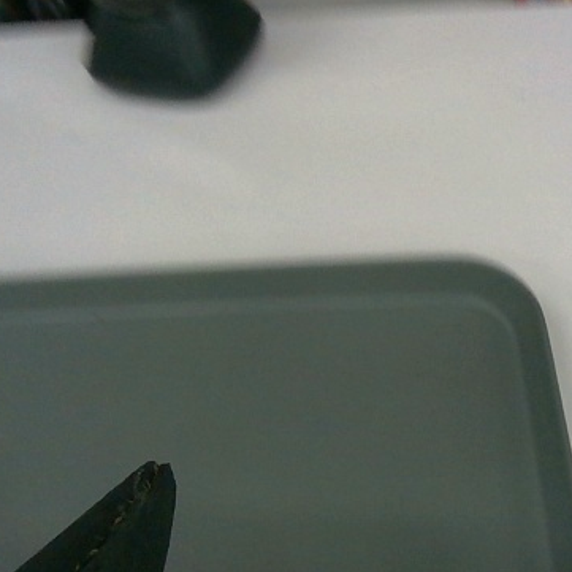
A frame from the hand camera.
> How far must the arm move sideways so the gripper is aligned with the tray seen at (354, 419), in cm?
It's 1.7 cm to the left.
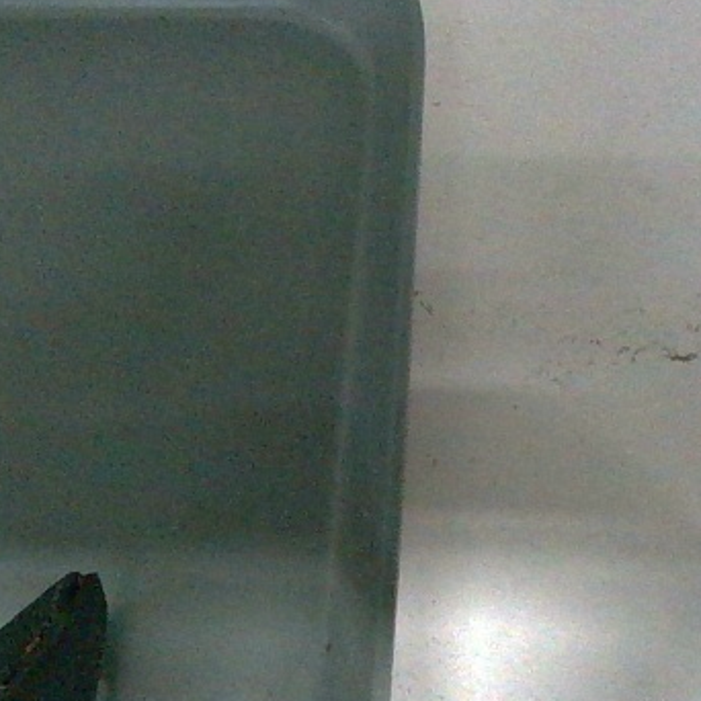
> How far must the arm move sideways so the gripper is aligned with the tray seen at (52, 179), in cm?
It's 6.2 cm to the left.
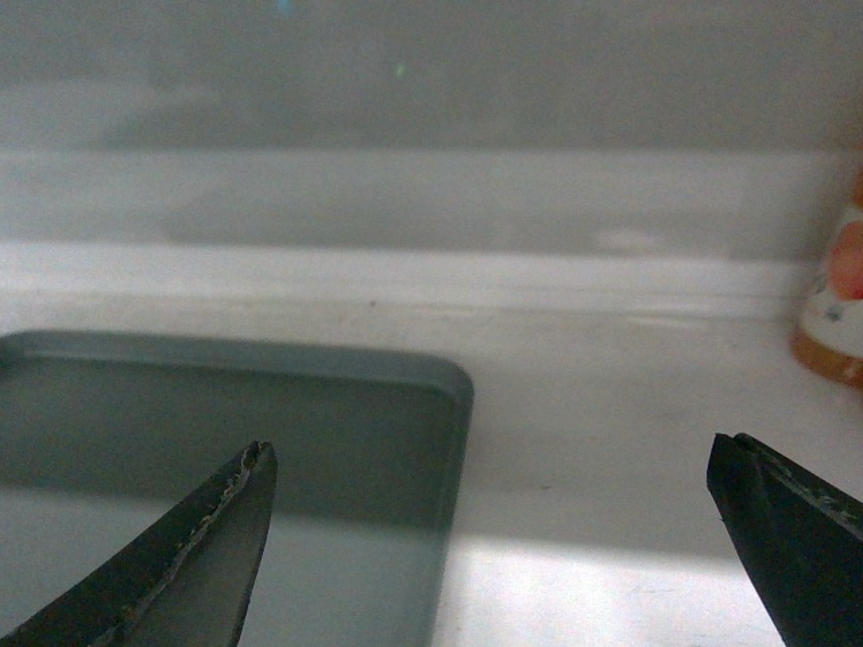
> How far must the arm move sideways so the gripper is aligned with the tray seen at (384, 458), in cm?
It's 4.2 cm to the left.
